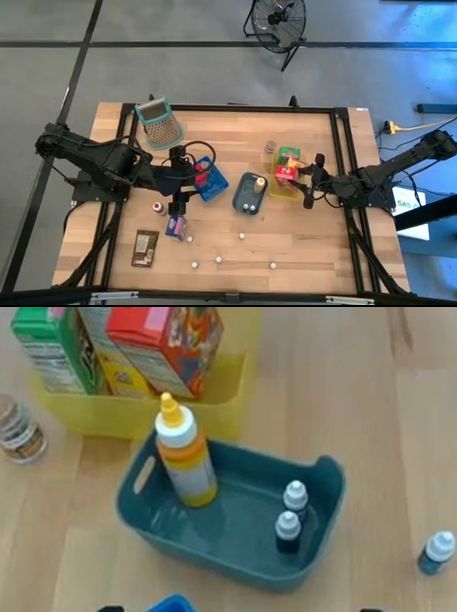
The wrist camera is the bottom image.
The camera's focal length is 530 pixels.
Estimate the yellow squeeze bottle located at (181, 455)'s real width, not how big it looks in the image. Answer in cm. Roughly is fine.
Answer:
4 centimeters
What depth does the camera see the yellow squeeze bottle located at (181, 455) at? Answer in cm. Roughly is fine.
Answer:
38 centimeters
